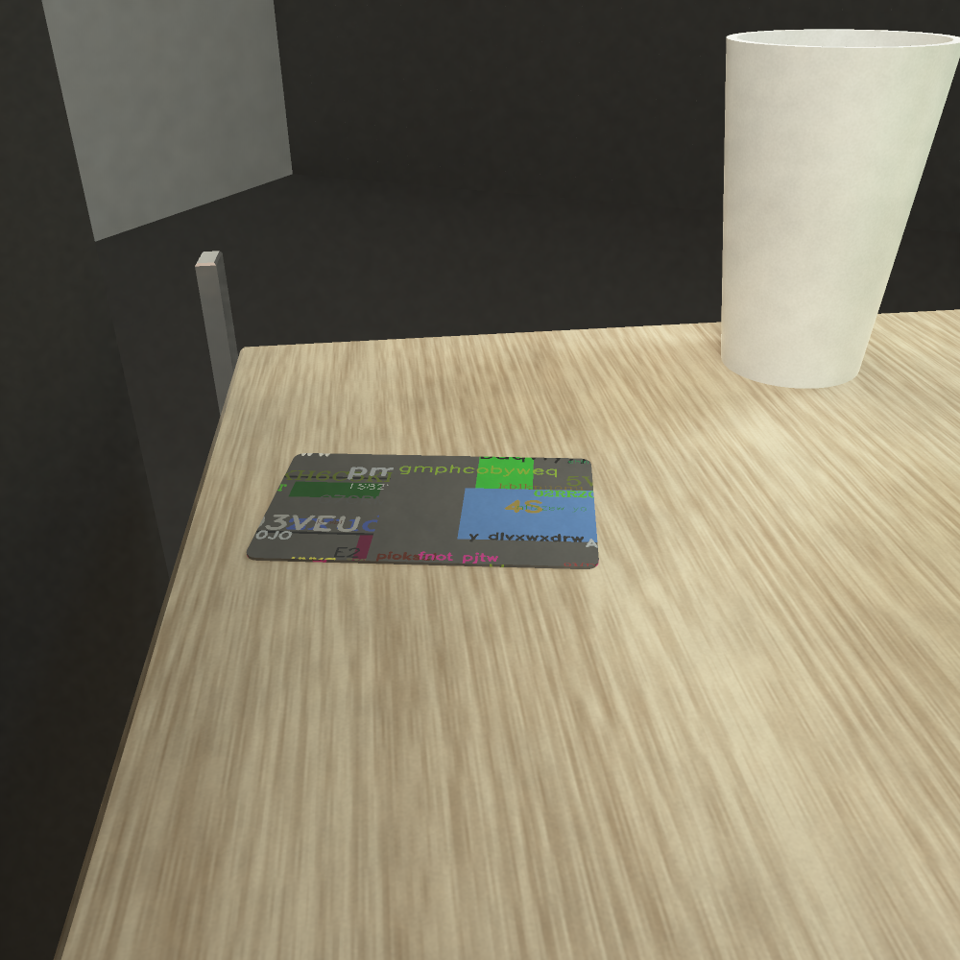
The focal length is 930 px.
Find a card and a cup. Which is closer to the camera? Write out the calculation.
Card: at (432, 512), depth ≈ 24.2 cm
Cup: at (820, 190), depth ≈ 27.1 cm
Compare the depths: 24.2 < 27.1
Closer to the camera: card
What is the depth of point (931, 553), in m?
0.22
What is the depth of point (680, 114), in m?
3.41
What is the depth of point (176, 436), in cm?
192.6
